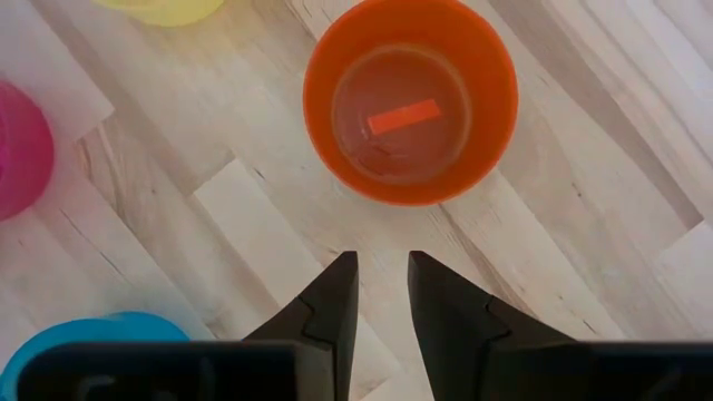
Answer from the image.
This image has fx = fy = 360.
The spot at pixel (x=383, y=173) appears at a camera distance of 24 cm.
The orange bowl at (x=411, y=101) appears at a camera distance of 24 cm.
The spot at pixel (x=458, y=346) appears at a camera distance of 7 cm.
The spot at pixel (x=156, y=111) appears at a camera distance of 25 cm.
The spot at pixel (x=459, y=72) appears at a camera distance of 23 cm.
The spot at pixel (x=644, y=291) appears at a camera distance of 25 cm.
